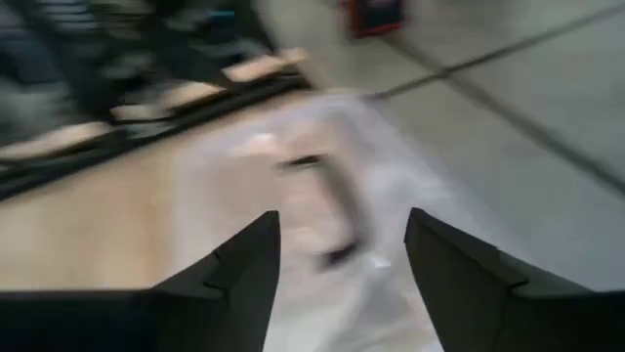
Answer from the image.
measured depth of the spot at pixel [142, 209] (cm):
47
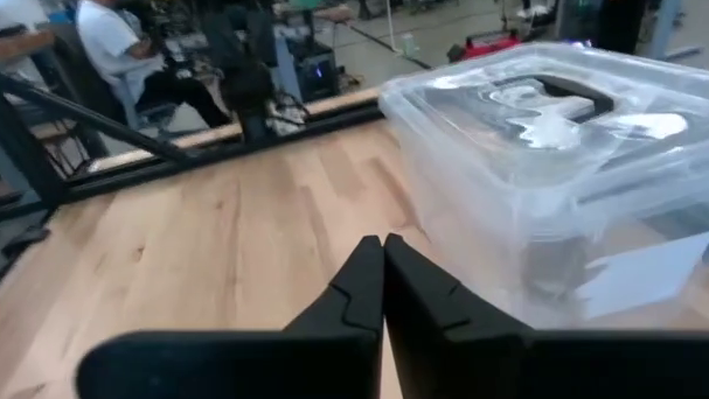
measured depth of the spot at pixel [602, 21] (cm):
272
